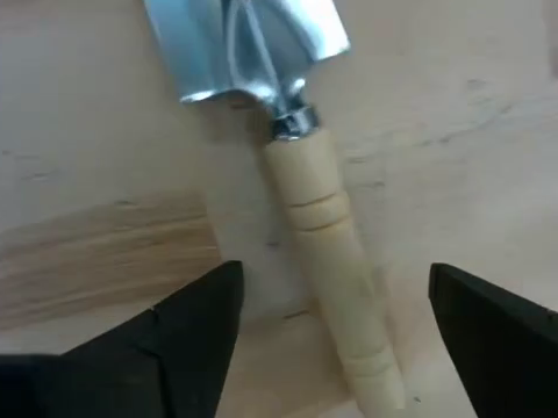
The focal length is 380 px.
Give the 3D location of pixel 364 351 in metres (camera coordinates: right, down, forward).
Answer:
(0.028, 0.046, 0.120)

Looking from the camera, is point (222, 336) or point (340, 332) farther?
point (340, 332)

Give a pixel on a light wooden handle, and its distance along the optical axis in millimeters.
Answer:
(328, 267), 113 millimeters

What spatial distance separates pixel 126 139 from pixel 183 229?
31 mm

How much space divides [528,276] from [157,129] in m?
0.153

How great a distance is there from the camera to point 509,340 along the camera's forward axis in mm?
68

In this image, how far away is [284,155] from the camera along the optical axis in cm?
10.6

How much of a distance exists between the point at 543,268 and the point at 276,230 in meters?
0.117

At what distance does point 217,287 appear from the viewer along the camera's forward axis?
8.8 cm

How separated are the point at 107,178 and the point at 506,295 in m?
0.109

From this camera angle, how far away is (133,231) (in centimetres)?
11.7

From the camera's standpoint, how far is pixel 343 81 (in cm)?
11.5

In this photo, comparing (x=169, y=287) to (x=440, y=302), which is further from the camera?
(x=169, y=287)

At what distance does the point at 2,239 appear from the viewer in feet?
0.352

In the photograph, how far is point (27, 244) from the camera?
10.9 cm

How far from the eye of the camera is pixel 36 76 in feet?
0.337

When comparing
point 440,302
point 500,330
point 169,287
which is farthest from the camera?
point 169,287

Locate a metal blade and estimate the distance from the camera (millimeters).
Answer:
(248, 47), 102 millimeters

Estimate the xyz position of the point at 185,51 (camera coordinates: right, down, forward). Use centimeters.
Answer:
(-2.5, -4.3, 10.4)
